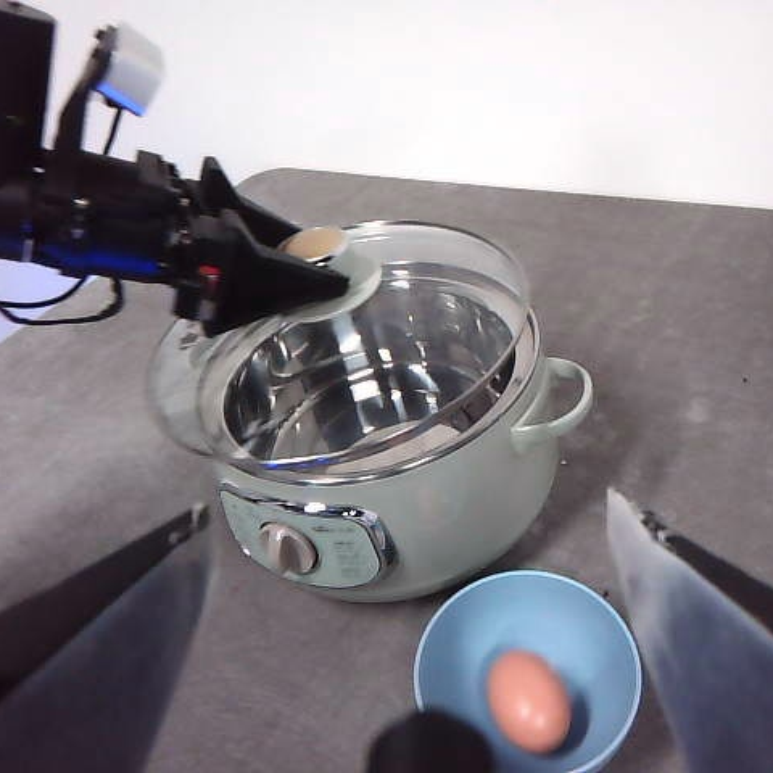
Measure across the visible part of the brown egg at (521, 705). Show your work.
Physical size ≈ 4.1 cm
Opposite edges: (495, 720), (563, 683)
Apparent size = √((563 - 495)² + (720 - 683)²) = 77 px
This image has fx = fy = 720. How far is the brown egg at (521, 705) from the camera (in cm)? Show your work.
Depth = focal length × physical size / apparent size = 720 × 4.1 / 77 = 38.3 cm
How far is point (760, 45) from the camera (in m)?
0.69
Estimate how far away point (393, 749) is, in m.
0.40
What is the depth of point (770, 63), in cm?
69.2
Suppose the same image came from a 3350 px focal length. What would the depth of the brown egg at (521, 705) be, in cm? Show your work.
Depth = focal length × physical size / apparent size = 3350 × 4.1 / 77 = 178.4 cm
